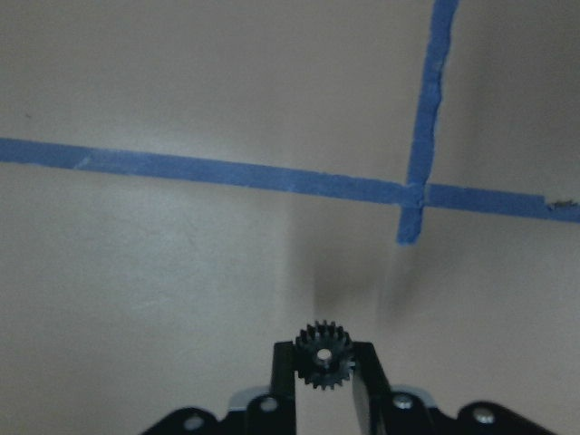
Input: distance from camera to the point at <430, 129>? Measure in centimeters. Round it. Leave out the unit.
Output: 17
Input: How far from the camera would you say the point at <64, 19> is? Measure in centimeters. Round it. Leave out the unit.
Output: 17
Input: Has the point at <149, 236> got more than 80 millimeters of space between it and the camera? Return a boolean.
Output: true
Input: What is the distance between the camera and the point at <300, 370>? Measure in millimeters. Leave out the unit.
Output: 143
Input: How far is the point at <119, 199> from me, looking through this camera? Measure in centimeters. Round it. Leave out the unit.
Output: 18
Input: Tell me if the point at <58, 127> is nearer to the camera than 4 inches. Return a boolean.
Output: false
